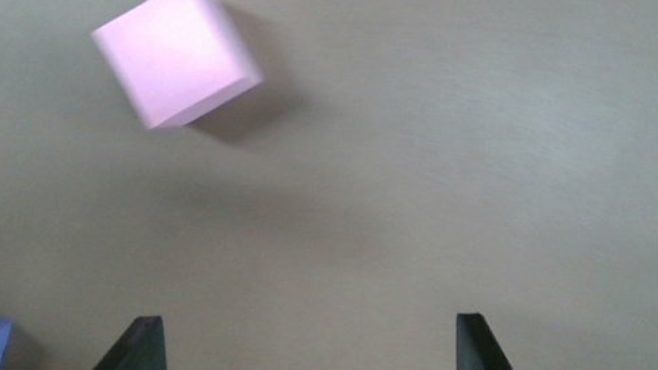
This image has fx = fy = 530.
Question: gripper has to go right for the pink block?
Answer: No.

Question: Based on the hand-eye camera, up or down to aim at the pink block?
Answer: up

